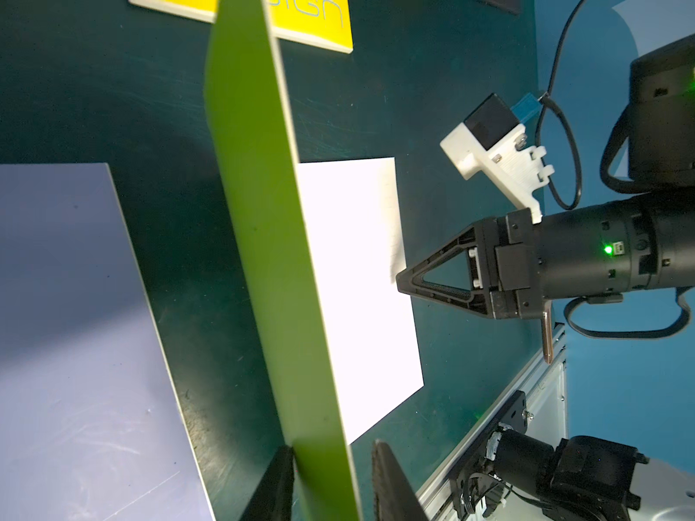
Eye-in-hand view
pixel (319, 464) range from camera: 0.080 metres
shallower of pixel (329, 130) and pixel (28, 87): pixel (28, 87)
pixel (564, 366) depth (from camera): 0.572 metres
